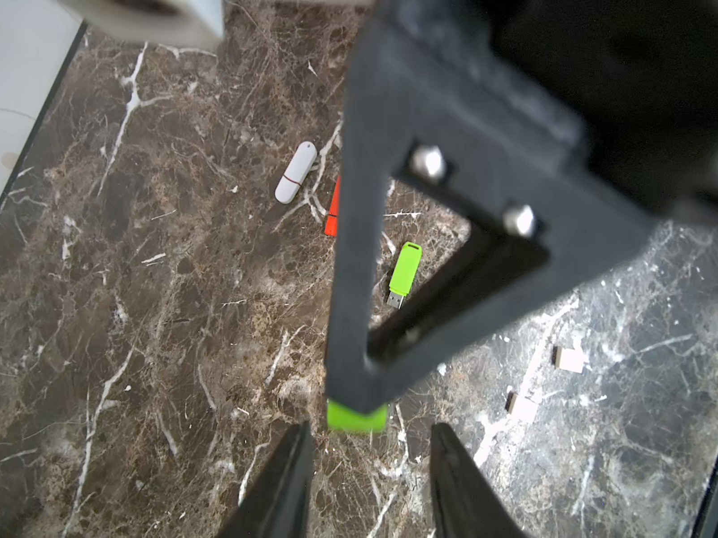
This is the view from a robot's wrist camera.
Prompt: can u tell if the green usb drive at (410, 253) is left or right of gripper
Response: It's right for the green usb drive at (410, 253).

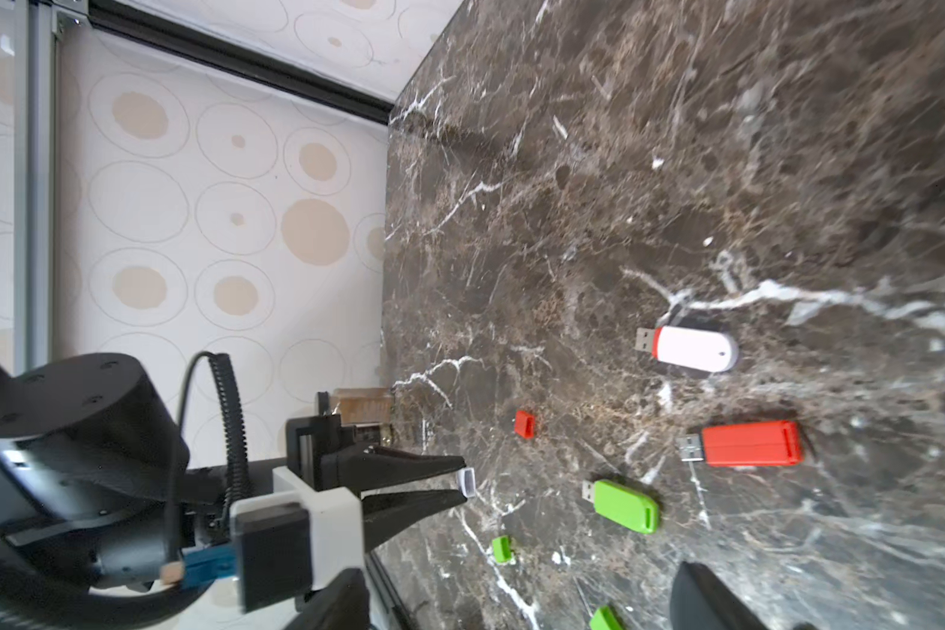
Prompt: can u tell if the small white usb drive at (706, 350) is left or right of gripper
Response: It's right for the small white usb drive at (706, 350).

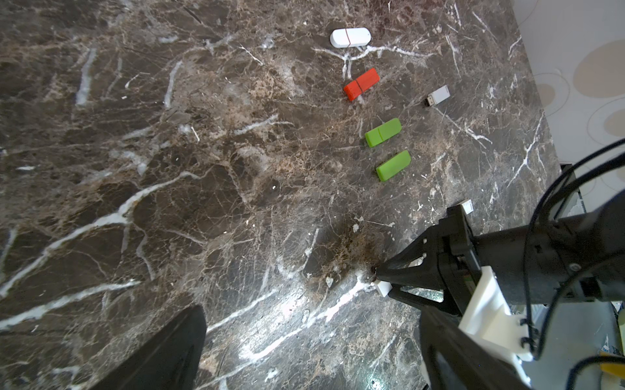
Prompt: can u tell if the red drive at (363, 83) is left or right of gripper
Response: It's right for the red drive at (363, 83).

